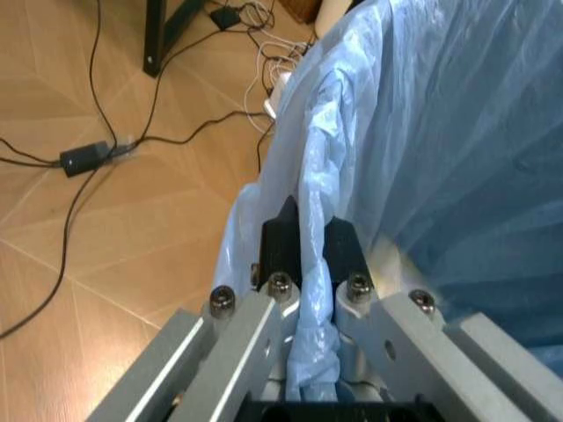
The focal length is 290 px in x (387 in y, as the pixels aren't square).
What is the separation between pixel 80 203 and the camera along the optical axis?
0.807 meters

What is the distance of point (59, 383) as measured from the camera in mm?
629

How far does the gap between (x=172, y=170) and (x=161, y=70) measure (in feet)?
1.256

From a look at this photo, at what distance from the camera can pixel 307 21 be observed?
183.6 centimetres

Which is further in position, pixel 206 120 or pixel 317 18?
pixel 317 18

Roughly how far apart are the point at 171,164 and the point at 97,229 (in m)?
0.285

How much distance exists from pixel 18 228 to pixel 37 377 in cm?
29.5

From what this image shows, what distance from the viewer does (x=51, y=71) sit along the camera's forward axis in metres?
0.941

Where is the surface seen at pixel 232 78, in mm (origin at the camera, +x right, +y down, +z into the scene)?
(-219, -467, 1313)

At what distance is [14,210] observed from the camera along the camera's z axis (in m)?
0.730

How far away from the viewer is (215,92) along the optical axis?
4.022 feet

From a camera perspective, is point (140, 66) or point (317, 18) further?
point (317, 18)

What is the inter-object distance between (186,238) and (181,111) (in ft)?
1.387

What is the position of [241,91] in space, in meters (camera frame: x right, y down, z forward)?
(-0.176, -0.416, 1.298)

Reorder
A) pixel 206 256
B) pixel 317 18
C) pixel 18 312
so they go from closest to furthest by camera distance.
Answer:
pixel 18 312 → pixel 206 256 → pixel 317 18

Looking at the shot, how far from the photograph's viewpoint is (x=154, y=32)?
1002 millimetres

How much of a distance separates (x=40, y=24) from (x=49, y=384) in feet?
3.079

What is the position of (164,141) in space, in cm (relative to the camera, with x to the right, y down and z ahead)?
(-41.4, -19.4, 101.6)

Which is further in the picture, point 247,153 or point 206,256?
point 247,153

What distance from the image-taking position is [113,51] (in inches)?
42.80

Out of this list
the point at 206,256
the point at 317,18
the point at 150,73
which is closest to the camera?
the point at 206,256

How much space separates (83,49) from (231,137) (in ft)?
1.918

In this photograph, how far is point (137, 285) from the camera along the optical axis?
0.782 metres
